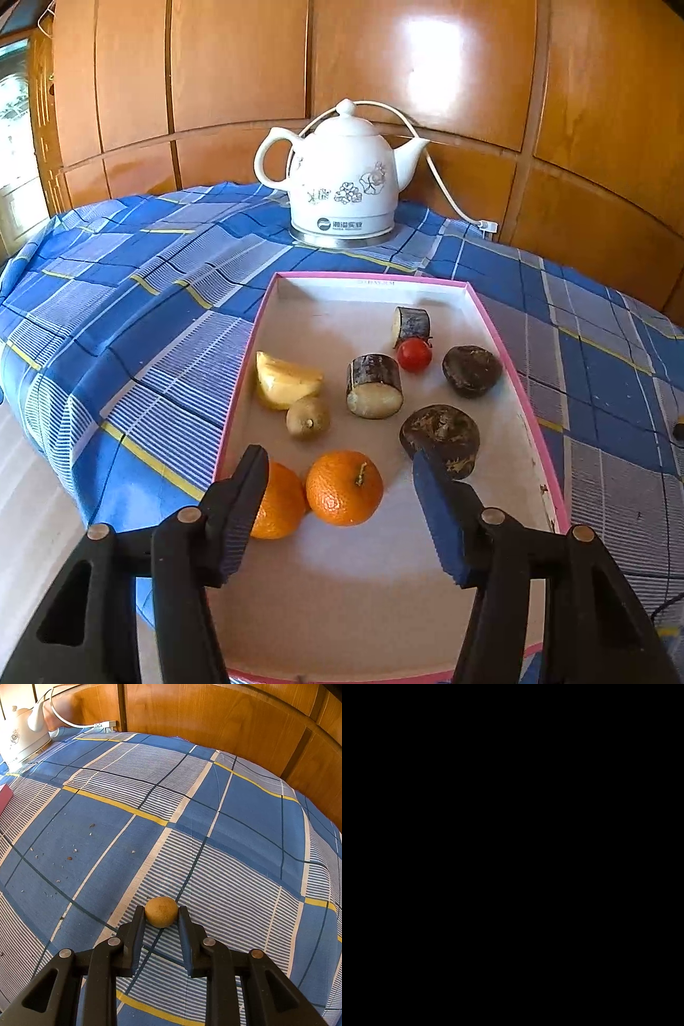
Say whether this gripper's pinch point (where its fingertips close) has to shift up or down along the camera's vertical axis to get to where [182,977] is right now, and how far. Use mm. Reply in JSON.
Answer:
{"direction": "down", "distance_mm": 46}

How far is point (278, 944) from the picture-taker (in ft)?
0.37

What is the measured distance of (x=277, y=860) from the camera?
156mm

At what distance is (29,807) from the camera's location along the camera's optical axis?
0.531ft

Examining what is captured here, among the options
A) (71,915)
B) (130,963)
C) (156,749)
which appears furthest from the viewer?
(156,749)

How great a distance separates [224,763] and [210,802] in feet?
0.37

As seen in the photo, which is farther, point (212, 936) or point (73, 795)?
point (73, 795)

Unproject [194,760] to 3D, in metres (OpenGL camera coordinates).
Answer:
(0.039, 0.151, -0.226)

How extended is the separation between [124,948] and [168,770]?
0.22m

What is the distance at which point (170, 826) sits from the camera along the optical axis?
0.526 feet

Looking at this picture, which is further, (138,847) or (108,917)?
(138,847)

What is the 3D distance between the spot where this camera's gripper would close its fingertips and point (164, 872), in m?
0.03

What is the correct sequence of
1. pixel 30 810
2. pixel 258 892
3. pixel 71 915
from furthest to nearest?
pixel 30 810
pixel 258 892
pixel 71 915

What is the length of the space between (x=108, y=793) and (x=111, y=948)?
173 millimetres

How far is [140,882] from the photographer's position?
0.13 metres

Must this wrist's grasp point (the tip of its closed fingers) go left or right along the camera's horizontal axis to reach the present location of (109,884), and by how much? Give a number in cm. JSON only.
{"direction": "left", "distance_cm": 4.6}

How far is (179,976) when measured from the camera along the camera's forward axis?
97mm

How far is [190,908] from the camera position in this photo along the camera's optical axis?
0.12 m

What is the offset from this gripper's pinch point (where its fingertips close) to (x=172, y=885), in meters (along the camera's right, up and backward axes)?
(0.008, 0.022, -0.007)

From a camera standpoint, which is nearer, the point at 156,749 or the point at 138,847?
the point at 138,847

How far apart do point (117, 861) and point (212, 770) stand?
7.57 inches

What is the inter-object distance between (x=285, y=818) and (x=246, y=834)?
0.303 ft

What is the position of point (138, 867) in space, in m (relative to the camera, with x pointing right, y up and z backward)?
(-0.028, -0.011, -0.137)

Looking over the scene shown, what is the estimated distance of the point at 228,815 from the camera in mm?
176

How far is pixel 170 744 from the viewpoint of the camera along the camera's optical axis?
24.7 centimetres

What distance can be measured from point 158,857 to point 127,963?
0.312 ft

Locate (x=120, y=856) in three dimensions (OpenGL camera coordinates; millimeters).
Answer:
(-45, -1, -141)
